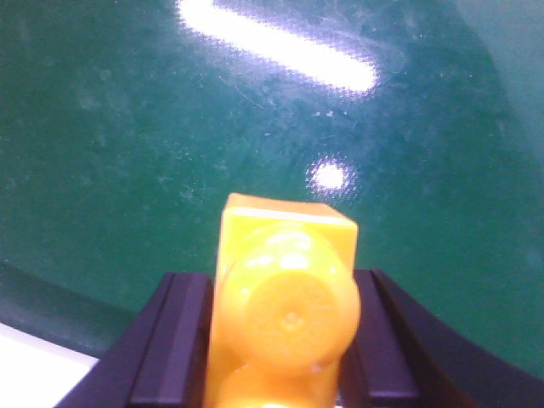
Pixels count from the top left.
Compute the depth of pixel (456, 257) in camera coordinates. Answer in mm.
roughly 303 mm
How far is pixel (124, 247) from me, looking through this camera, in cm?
roughly 28.2 cm
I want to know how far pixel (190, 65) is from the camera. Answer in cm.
roughly 32.2 cm
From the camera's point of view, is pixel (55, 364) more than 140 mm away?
yes
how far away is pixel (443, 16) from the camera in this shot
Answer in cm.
roughly 35.6 cm
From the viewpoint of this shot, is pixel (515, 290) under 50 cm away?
yes
